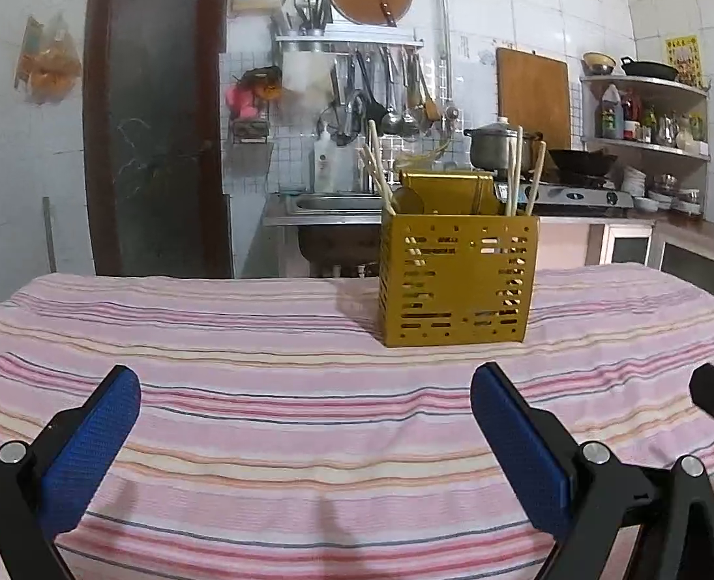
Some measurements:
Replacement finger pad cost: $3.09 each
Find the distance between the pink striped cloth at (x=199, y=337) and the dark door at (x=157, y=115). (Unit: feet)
about 4.7 ft
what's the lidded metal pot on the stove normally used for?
It's used for cooking food such as soups or stews.
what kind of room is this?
It's a kitchen with white tiled walls.
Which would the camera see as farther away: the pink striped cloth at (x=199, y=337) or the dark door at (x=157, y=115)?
the dark door
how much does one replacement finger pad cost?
$3.09
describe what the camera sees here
A gripper with blue pads faces a table with a striped cloth and a yellow perforated holder with sticks in it, with a sink, stove, hanging utensils and a dark door behind.
